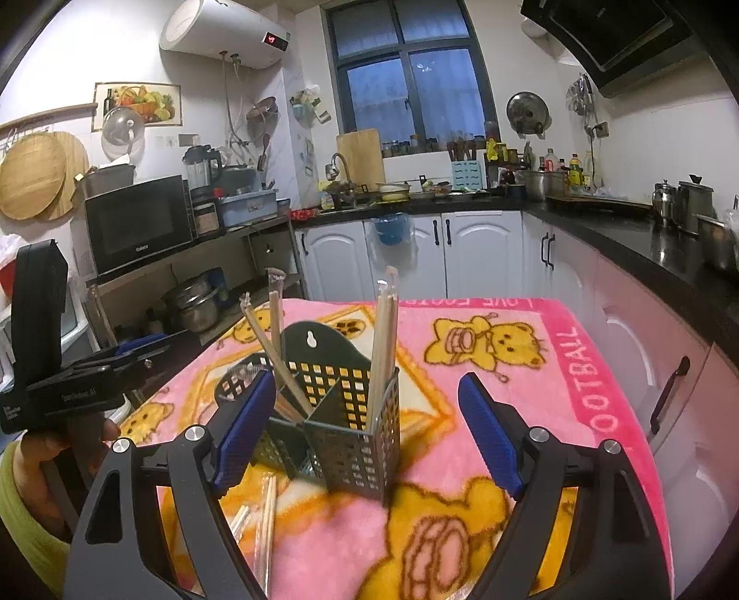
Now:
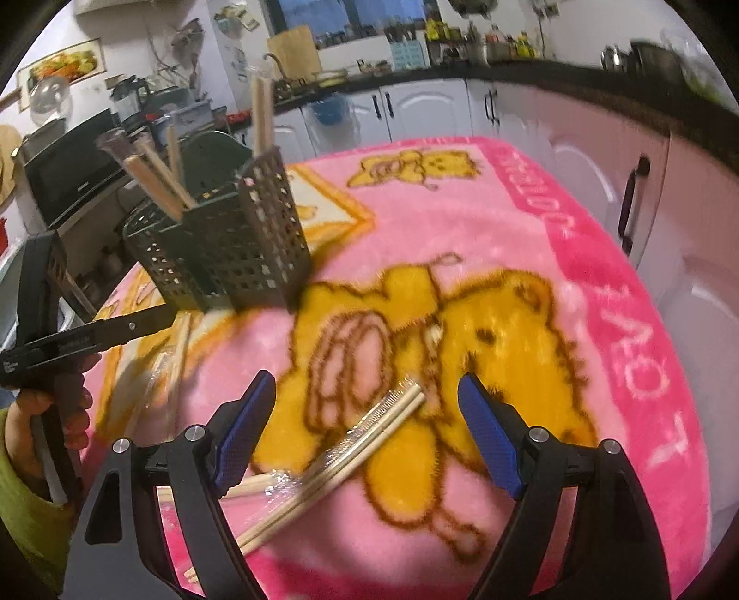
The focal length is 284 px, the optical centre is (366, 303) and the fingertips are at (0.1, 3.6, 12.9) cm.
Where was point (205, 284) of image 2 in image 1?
[299, 462]
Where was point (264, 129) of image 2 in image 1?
[390, 355]
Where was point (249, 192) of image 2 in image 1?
[380, 431]
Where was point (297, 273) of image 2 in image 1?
[391, 469]
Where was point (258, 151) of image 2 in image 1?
[383, 383]
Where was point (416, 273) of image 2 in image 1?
[493, 490]
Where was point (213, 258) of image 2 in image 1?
[321, 457]
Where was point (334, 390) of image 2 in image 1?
[423, 576]
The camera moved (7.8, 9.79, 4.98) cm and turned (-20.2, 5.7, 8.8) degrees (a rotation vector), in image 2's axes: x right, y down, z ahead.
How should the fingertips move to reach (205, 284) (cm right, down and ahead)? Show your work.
Same point in image 1: (299, 462)
Lens distortion: too large to triangulate
Depth by eye ≈ 24.3 cm
Right of the camera ≈ -15.7 cm
Down from the camera ≈ -1.8 cm
Offset = (right, down, depth) − fingertips = (-15.7, -1.8, 24.3) − (0.1, 3.6, 12.9) = (-15.8, -5.4, 11.4) cm
If I closed now, would that point be between the fingertips? no
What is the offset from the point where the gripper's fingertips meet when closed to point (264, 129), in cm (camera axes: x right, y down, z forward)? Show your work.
Same point in image 1: (390, 355)
Lens distortion: too large to triangulate
Depth by eye ≈ 18.5 cm
Right of the camera ≈ -8.1 cm
Down from the camera ≈ -13.8 cm
Offset = (right, down, depth) − fingertips = (-8.1, -13.8, 18.5) − (0.1, 3.6, 12.9) = (-8.2, -17.4, 5.6) cm
If I closed now, would that point be between the fingertips? no
